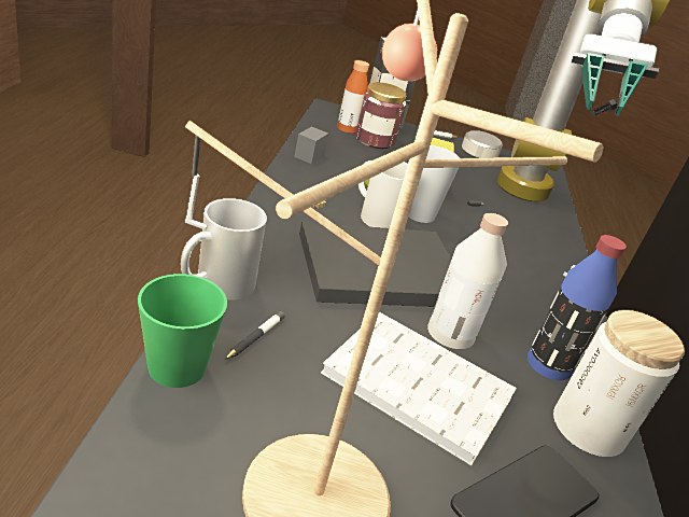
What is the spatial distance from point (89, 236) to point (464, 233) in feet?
4.754

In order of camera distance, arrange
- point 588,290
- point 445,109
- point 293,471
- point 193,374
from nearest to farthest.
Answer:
point 445,109, point 293,471, point 193,374, point 588,290

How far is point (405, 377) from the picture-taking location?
0.753m

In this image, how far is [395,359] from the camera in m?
0.776

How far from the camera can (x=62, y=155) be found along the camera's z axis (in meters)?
2.506

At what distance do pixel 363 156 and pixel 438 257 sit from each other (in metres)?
0.383

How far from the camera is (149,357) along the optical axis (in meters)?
0.672

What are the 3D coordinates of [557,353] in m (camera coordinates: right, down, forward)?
(0.268, 0.120, 0.811)

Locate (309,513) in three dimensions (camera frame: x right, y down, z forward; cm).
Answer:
(-3.2, 23.0, 58.1)

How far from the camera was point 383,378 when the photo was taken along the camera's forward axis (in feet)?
2.440

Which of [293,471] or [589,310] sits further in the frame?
[589,310]

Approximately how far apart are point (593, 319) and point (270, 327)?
1.288 feet

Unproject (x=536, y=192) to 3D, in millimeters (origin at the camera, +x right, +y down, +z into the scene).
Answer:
(377, -130, 1259)

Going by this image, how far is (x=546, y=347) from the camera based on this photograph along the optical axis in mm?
818

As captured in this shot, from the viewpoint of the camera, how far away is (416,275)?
92.3 centimetres

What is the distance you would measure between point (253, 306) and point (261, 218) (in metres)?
0.114

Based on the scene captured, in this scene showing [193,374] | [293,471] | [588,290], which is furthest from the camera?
[588,290]

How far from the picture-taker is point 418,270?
0.933m

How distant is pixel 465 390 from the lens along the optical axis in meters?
0.756

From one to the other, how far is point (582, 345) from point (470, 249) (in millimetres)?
188

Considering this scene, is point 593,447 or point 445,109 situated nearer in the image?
point 445,109

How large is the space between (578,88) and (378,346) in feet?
2.314

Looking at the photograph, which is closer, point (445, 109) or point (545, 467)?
point (445, 109)
